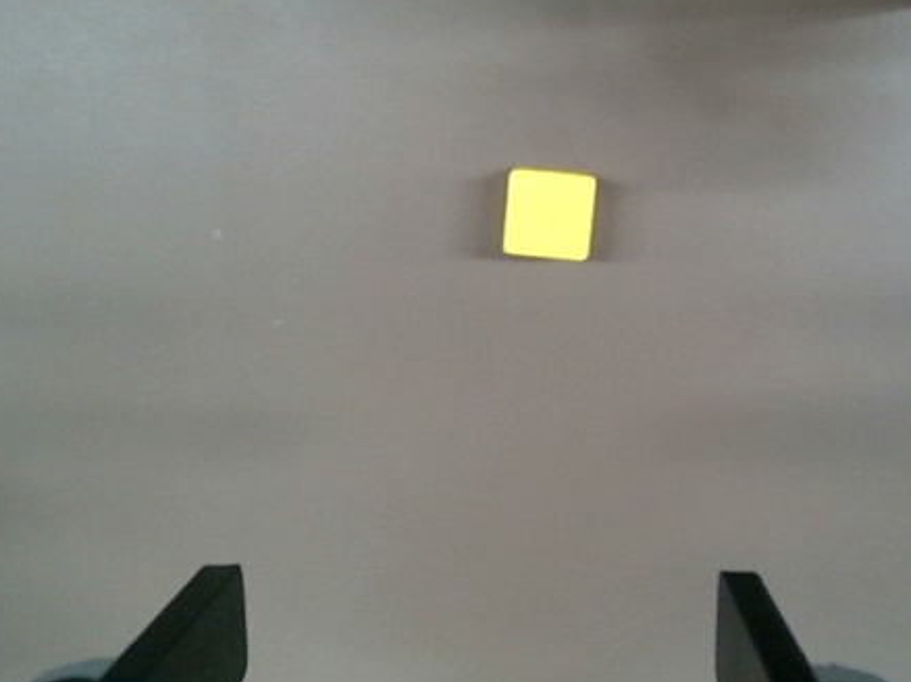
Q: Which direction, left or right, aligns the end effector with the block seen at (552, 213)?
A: My answer: right.
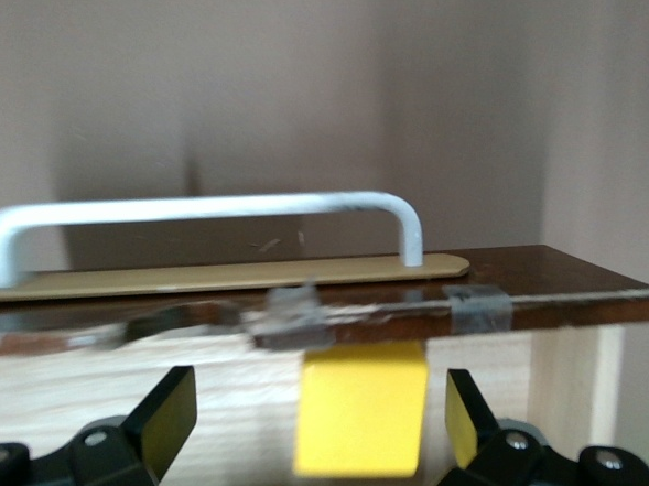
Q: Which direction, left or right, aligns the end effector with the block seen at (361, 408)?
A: My answer: right.
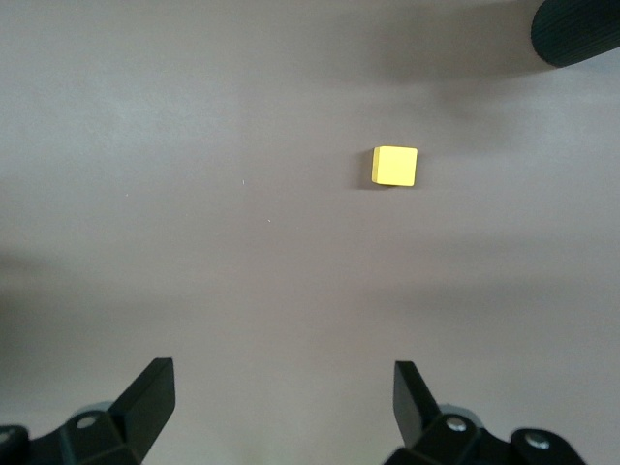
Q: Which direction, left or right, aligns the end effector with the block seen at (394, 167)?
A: My answer: right.
